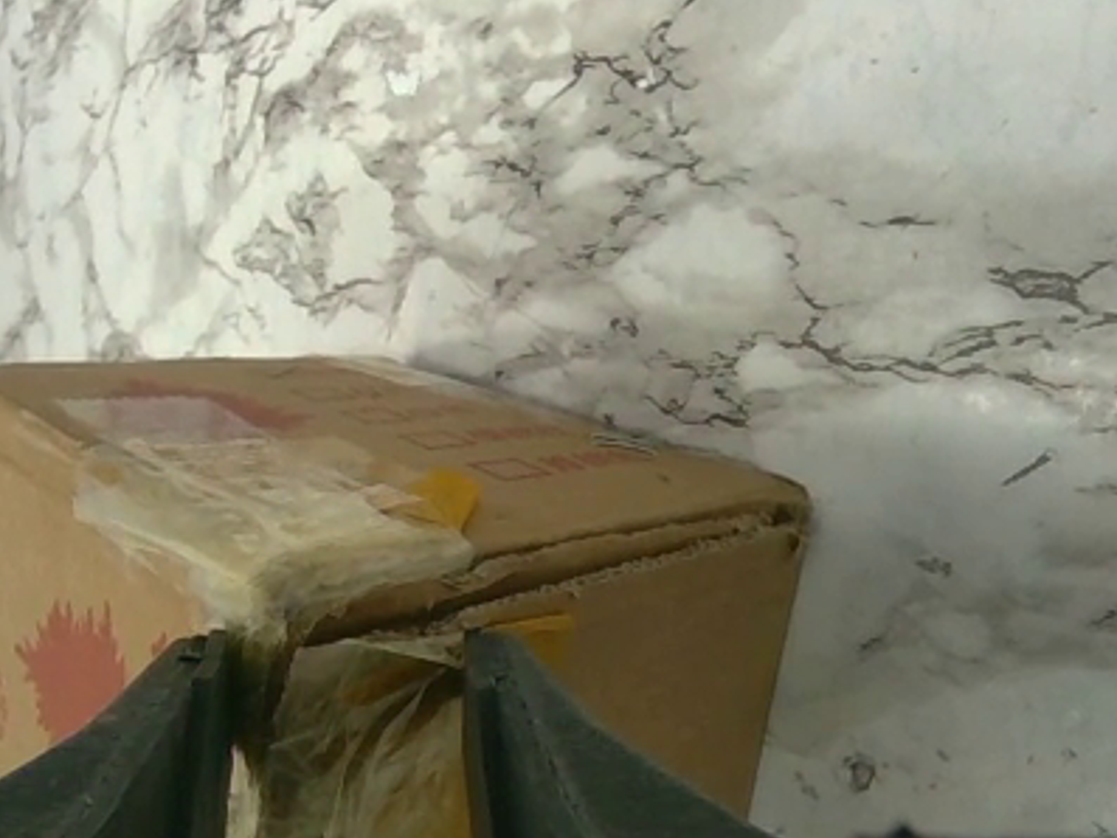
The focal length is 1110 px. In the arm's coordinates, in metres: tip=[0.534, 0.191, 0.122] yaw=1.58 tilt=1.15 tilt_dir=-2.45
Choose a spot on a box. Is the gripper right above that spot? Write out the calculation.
Box: at (347, 513)
Spot straight below the gripper: (667, 610)
Offset right in the picture ≈ -0.009 m
Offset up in the picture ≈ 0.019 m
Picture right, in the arm's axes = (cos(yaw), sin(yaw)) = (cos(1.58), sin(1.58)) = (-0.009, 1.000)
Picture up, in the arm's axes = (-sin(yaw), cos(yaw)) = (-1.000, -0.009)
Move = offset right × picture right + offset up × picture up = -0.009 × (-0.009, 1.000) + 0.019 × (-1.000, -0.009) = (-0.019, -0.009) m
Goal = tip + move = (0.534, 0.191) + (-0.019, -0.009) = (0.515, 0.182) m
Length of the move = √((-0.019)² + (-0.009)²) = 0.021 m
Lined up (within 0.02 m)? 0.021 ≥ 0.02, so no
